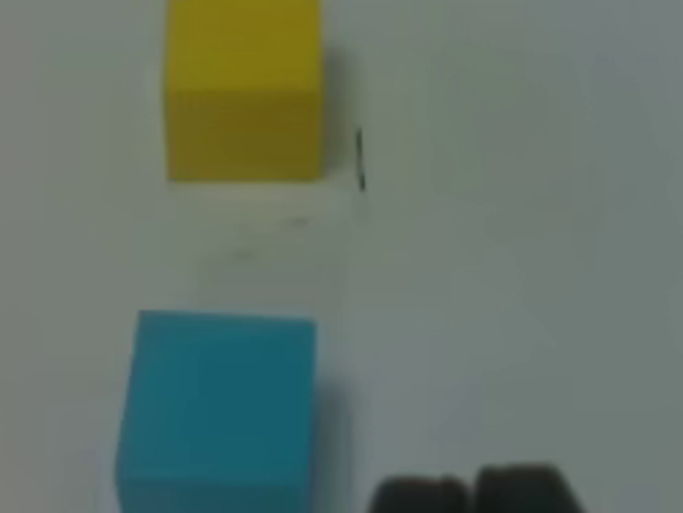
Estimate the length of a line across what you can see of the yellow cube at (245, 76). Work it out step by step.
Real size ≈ 3.9 cm
Opposite edges: (165, 76), (322, 76)
Size in the image = 322 − 165 = 157 px
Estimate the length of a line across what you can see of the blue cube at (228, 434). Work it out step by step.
Real size ≈ 4.0 cm
Opposite edges: (122, 430), (312, 438)
Size in the image = √((312 − 122)² + (438 − 430)²) = 190 px
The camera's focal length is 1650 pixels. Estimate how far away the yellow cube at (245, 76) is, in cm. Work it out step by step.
Distance = focal length × real size ÷ size in the image = 1650 × 3.9 ÷ 157 = 41.0 cm
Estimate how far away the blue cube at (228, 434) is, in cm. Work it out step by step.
Distance = focal length × real size ÷ size in the image = 1650 × 4.0 ÷ 190 = 34.7 cm
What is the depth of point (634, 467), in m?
0.39
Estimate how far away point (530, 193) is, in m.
0.44
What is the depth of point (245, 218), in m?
0.43
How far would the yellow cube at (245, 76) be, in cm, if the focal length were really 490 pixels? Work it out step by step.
Distance = focal length × real size ÷ size in the image = 490 × 3.9 ÷ 157 = 12.2 cm
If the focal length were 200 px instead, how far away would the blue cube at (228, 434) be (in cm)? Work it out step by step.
Distance = focal length × real size ÷ size in the image = 200 × 4.0 ÷ 190 = 4.2 cm
